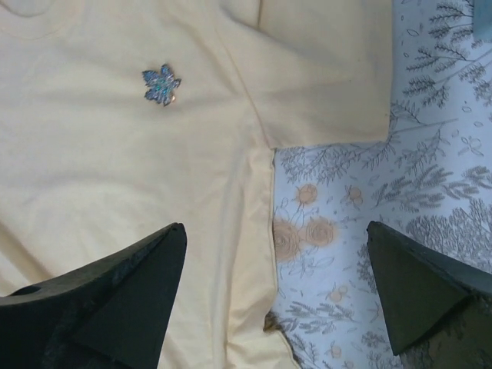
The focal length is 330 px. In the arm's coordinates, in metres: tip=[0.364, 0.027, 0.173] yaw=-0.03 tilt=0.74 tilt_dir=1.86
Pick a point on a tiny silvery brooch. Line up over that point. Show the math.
Tiny silvery brooch: pixel (162, 82)
Going straight down, the gripper lands at: (328, 176)
Gap right in the image ≈ -0.171 m
Gap up in the image ≈ 0.092 m
Image right, in the arm's axes = (cos(yaw), sin(yaw)) = (cos(-0.03), sin(-0.03)) = (1.000, -0.030)
Image up, in the arm's axes = (-sin(yaw), cos(yaw)) = (0.030, 1.000)
Move = gap right × image right + gap up × image up = -0.171 × (1.000, -0.030) + 0.092 × (0.030, 1.000) = (-0.168, 0.097) m
Target = tip + move = (0.364, 0.027) + (-0.168, 0.097) = (0.196, 0.124) m
Distance to move = √((-0.168)² + 0.097²) = 0.194 m
Lined up before the move (within 0.02 m)? 0.194 ≥ 0.02, so no
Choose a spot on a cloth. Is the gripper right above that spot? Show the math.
Cloth: pixel (85, 165)
Going straight down, the gripper lands at: (328, 176)
Gap right in the image ≈ -0.281 m
Gap up in the image ≈ 0.005 m
Image right, in the arm's axes = (cos(yaw), sin(yaw)) = (cos(-0.03), sin(-0.03)) = (1.000, -0.030)
Image up, in the arm's axes = (-sin(yaw), cos(yaw)) = (0.030, 1.000)
Move = gap right × image right + gap up × image up = -0.281 × (1.000, -0.030) + 0.005 × (0.030, 1.000) = (-0.281, 0.013) m
Target = tip + move = (0.364, 0.027) + (-0.281, 0.013) = (0.083, 0.040) m
Distance to move = √((-0.281)² + 0.013²) = 0.281 m
Lined up (within 0.02 m)? 0.281 ≥ 0.02, so no
